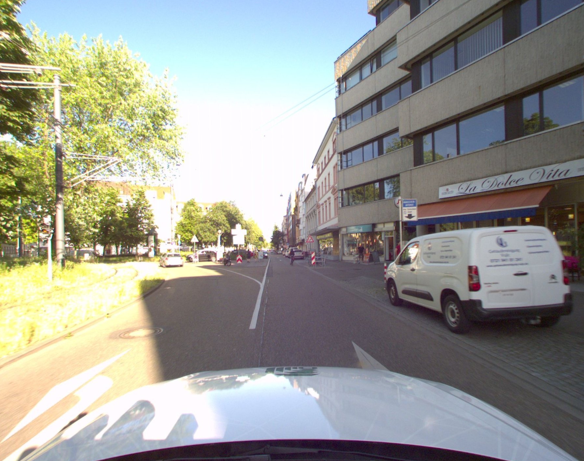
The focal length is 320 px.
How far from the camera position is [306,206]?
223 ft

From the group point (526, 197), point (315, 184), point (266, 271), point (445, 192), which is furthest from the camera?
point (315, 184)

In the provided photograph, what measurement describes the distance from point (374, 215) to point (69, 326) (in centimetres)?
2633

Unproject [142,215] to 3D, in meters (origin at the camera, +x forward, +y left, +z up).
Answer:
(52.74, 24.97, 2.34)

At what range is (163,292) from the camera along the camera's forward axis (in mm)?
11764

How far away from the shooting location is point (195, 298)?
33.0 feet

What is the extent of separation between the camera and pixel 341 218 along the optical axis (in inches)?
1319

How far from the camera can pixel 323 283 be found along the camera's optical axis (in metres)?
13.4

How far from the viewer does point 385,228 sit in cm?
2847

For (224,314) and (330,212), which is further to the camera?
(330,212)

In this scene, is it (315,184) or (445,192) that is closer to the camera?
(445,192)

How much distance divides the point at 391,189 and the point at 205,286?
21.8 metres

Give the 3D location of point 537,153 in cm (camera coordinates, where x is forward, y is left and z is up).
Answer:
(1234, -930, 286)

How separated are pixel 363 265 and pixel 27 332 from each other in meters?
21.9

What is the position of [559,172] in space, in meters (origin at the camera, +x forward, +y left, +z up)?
(11.61, -9.56, 2.01)

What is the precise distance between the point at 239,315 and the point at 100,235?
199 ft

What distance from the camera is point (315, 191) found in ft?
177

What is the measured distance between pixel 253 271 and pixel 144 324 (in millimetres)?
15296

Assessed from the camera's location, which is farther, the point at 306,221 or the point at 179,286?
the point at 306,221

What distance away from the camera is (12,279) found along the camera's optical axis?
11.6m

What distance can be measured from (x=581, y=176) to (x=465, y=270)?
9.53 metres

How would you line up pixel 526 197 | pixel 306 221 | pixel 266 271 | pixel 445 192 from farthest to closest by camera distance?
1. pixel 306 221
2. pixel 266 271
3. pixel 445 192
4. pixel 526 197

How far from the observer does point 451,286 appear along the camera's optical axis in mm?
5601
